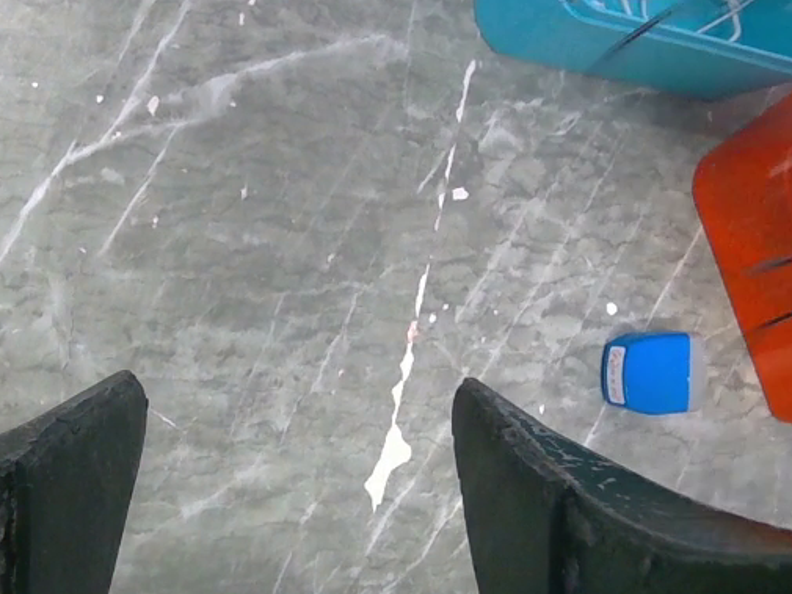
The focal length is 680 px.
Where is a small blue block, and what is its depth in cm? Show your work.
Pixel: (651, 375)
Edge pixels: (653, 333), (653, 414)
Apparent size = 414 - 333 = 81 px
Real size ≈ 4.2 cm
Distance = focal length × real size / apparent size = 680 × 4.2 / 81 = 35.3 cm
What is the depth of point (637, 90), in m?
0.362
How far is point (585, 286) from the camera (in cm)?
35.4
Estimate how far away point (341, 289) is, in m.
0.299
